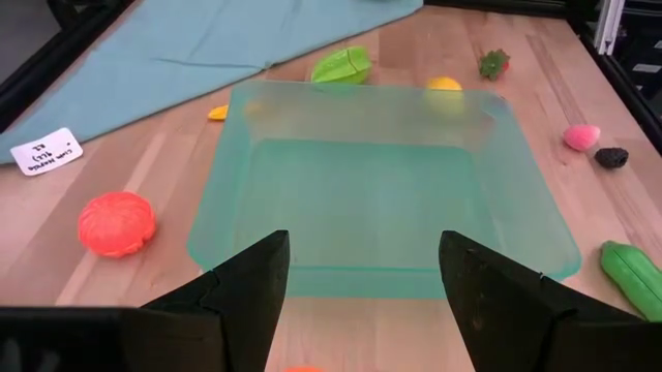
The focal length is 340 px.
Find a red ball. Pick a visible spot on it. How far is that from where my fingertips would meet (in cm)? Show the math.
Where the fingertips would meet: at (365, 248), depth ≈ 11.0 cm
Red ball: at (118, 218), depth ≈ 24.7 cm
Ahead = object depth - fingertip depth = 24.7 - 11.0 = 13.7 cm
Right of the fingertips ≈ -17.0 cm
Down from the fingertips ≈ 0.2 cm
Total distance = sqrt(ahead^2 + right^2 + down^2) = sqrt(13.7^2 + (-17.0)^2 + 0.2^2) = 21.8 cm
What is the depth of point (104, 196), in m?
0.254
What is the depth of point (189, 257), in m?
0.267
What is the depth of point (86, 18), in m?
0.448
